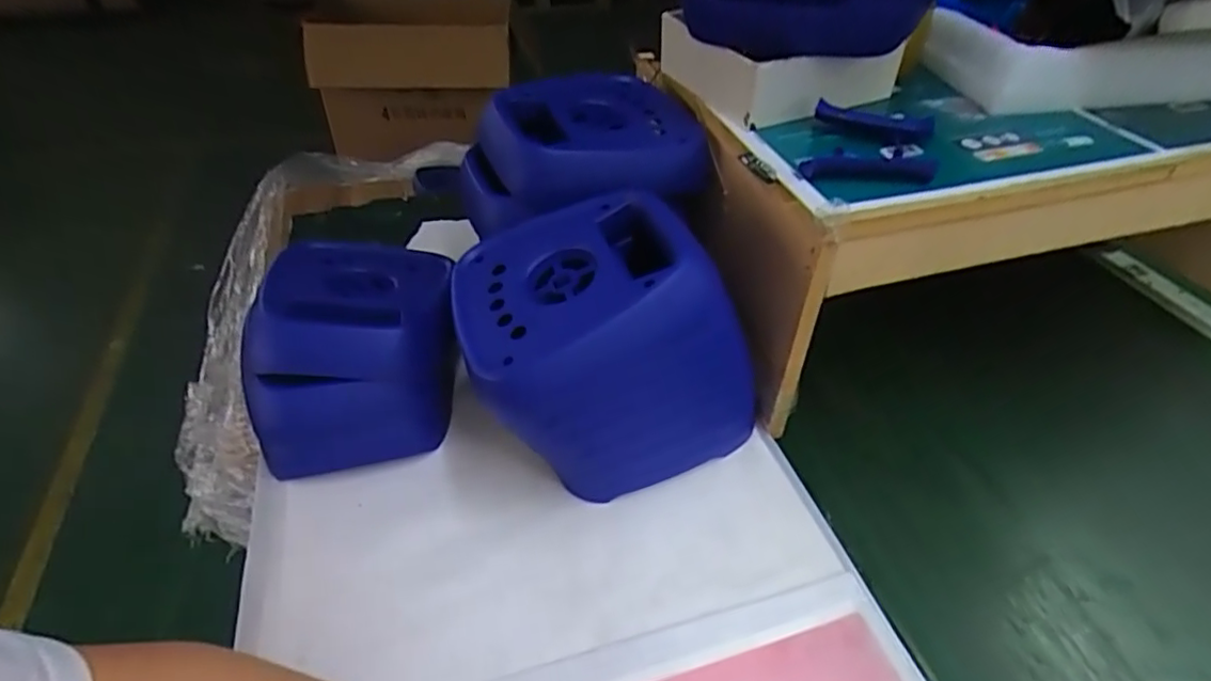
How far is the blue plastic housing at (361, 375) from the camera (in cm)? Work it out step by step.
Opposite edges: (333, 241), (333, 471)
Real span ≈ 19.0 cm
Span in pixels = 471 - 241 = 230 px
Focal length ≈ 640 px
Distance from the camera = focal length · real span / span in pixels = 640 · 19.0 / 230 = 52.9 cm
